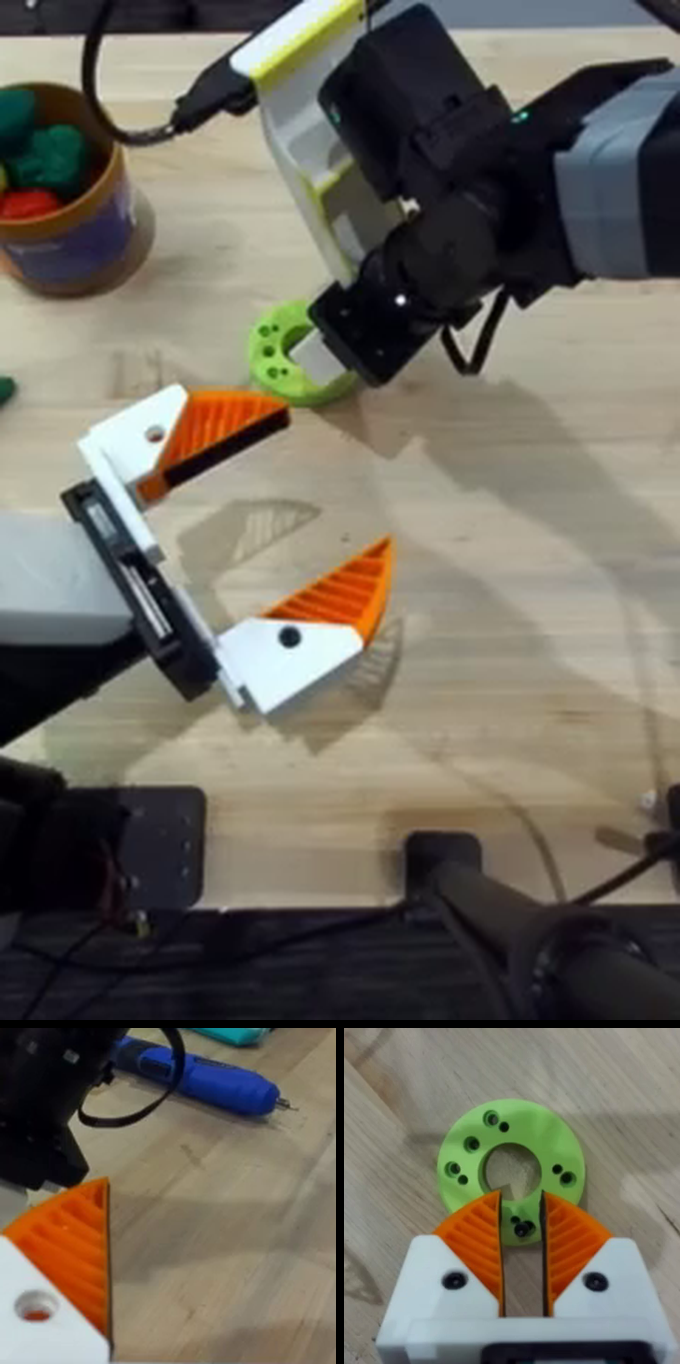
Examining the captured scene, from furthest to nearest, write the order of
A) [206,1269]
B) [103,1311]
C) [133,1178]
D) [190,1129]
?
[190,1129] → [133,1178] → [206,1269] → [103,1311]

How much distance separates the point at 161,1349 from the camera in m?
0.34

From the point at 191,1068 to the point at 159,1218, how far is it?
21.7cm

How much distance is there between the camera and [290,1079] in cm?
70.6

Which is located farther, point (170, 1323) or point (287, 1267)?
point (287, 1267)

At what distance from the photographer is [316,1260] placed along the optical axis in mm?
442

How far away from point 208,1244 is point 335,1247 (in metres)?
0.10

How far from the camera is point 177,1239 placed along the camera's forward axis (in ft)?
1.40

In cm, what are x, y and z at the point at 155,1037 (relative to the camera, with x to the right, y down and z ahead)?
(-1.8, -21.1, 73.6)

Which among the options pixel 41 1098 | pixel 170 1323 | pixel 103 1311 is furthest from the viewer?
pixel 170 1323

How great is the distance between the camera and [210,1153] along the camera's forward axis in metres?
0.53

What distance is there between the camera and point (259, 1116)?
0.61m

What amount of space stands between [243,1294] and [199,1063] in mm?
291

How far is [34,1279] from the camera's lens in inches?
4.51

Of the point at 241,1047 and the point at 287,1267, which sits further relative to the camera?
the point at 241,1047

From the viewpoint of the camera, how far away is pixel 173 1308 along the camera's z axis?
373 millimetres

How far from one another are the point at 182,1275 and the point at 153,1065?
0.942ft

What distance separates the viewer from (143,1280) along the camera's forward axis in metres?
0.39

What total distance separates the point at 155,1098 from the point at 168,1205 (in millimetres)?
183

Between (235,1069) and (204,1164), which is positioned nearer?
(204,1164)

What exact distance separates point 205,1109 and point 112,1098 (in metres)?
0.10

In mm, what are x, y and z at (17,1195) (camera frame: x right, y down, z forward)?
(-73, 0, 264)

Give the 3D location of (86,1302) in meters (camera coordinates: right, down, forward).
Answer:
(-0.018, 0.023, 0.119)
